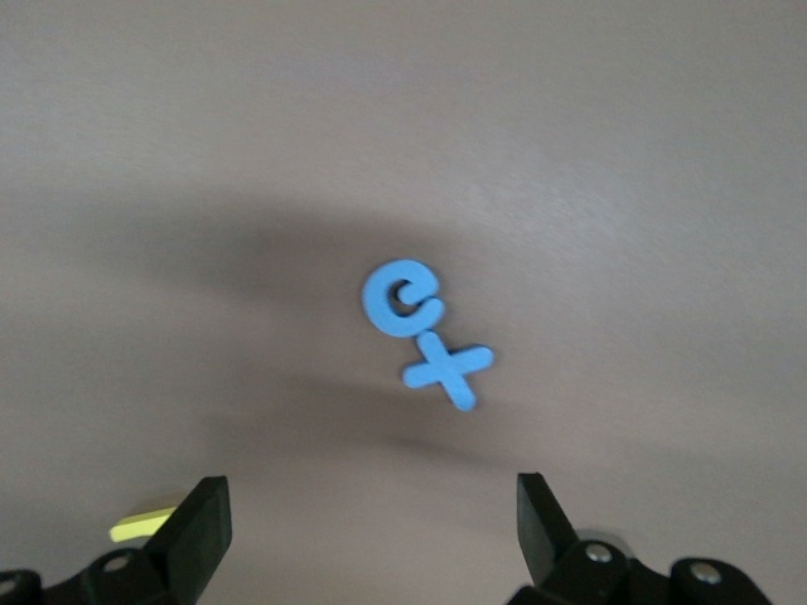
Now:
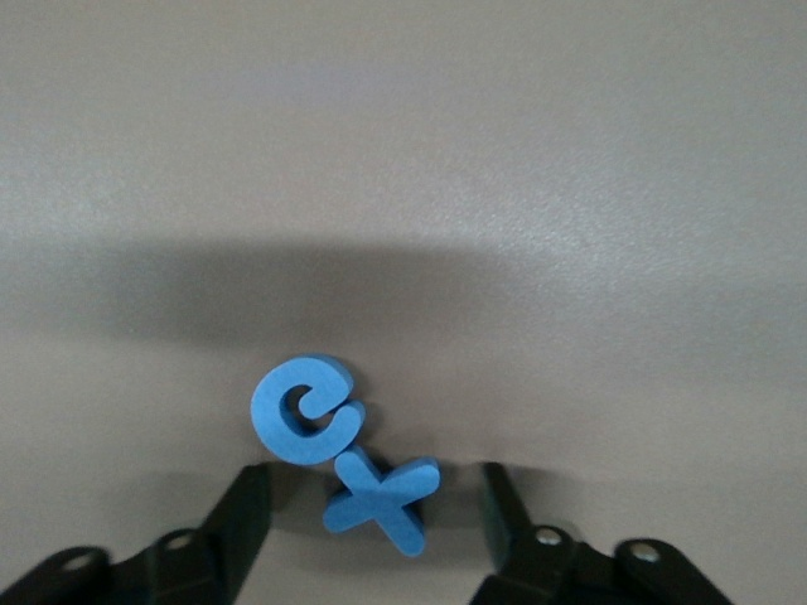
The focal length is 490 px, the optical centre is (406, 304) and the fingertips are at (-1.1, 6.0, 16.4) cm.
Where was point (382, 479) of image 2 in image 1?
[450, 354]
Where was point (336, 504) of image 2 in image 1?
[413, 368]
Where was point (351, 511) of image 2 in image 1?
[425, 373]
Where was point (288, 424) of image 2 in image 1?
[388, 306]
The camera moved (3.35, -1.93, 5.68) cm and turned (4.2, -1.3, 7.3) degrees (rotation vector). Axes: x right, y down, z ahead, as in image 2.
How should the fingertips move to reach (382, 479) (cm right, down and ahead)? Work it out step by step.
In image 1: (450, 354)
Lens distortion: small
Without the rotation = (450, 354) rotated by (-4.2, 1.3, -7.3) degrees = (470, 384)
Disparity in y = 384 − 479 = -95 px
Pixels from centre = 384 − 304 = 80 px
Depth = (focal length × move down − pixels from centre × move ahead) ÷ disparity = (490 × (-1.93) − 80 × 5.68) ÷ (-95) = (-945.7 − 454.4) ÷ (-95) = -1400.1 ÷ (-95) = 14.7 cm
Right of the camera = (x − centre x) × depth ÷ focal length = (382 − 406) × 14.7 ÷ 490 = -0.7 cm
Down from the camera = (y − centre y) × depth ÷ focal length = (479 − 304) × 14.7 ÷ 490 = 5.2 cm
Offset = (right, down, depth) − fingertips = (-0.7, 5.2, 14.7) − (-1.1, 6.0, 16.4) = (0.4, -0.8, -1.7) cm
Between the fingers? yes
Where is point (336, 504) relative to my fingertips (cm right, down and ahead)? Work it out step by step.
In image 1: (413, 368)
Lens distortion: small
Without the rotation = (413, 368) rotated by (-4.2, 1.3, -7.3) degrees = (435, 403)
Disparity in y = 403 − 504 = -101 px
Pixels from centre = 403 − 304 = 99 px
Depth = (focal length × move down − pixels from centre × move ahead) ÷ disparity = (490 × (-1.93) − 99 × 5.68) ÷ (-101) = (-945.7 − 562.32) ÷ (-101) = -1508.02 ÷ (-101) = 14.9 cm
Right of the camera = (x − centre x) × depth ÷ focal length = (336 − 406) × 14.9 ÷ 490 = -2.1 cm
Down from the camera = (y − centre y) × depth ÷ focal length = (504 − 304) × 14.9 ÷ 490 = 6.1 cm
Offset = (right, down, depth) − fingertips = (-2.1, 6.1, 14.9) − (-1.1, 6.0, 16.4) = (-1.0, 0.1, -1.5) cm
Between the fingers? yes
